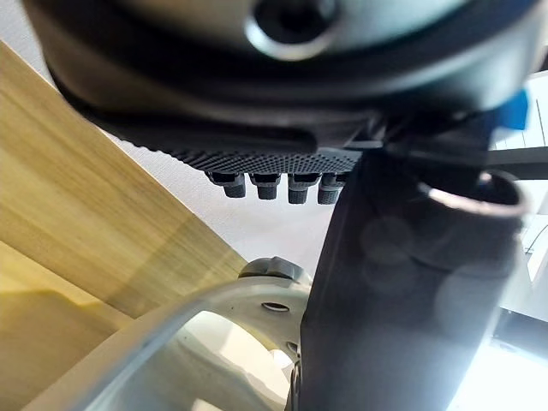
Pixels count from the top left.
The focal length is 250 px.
> How far is the spot at column 82, row 372 from me, looking through this camera? Answer in a sentence.
The spot at column 82, row 372 sits 3.3 inches from the camera.
> Pick the farther one: the spot at column 306, row 381 or the spot at column 260, row 332. Answer in a sentence.
Depth comparison of the spot at column 306, row 381 and the spot at column 260, row 332: the farther is the spot at column 260, row 332.
> the depth at the spot at column 390, row 135? Answer in a sentence.
The distance between the lens and the spot at column 390, row 135 is 2.1 inches.
> Depth of the spot at column 283, row 292 from the viewer? Answer in a sentence.
By my estimate, the spot at column 283, row 292 is 4.8 inches from the camera.
> how far is it the spot at column 217, row 156 to the spot at column 82, row 372
Answer in a sentence.
distance from the spot at column 217, row 156 to the spot at column 82, row 372 is roughly 3.3 inches
> i need the depth for the spot at column 217, row 156
Answer in a sentence.
The spot at column 217, row 156 has a depth from the camera of 2.8 inches.
> How far into the scene is the spot at column 318, row 91, counting from the camera? Answer in a sentence.
Measured from the camera, the spot at column 318, row 91 is 1.8 inches away.
> In the actual world, the spot at column 306, row 381 is how far from the spot at column 283, row 292? Answer in a sentence.
distance from the spot at column 306, row 381 to the spot at column 283, row 292 is roughly 1.9 inches
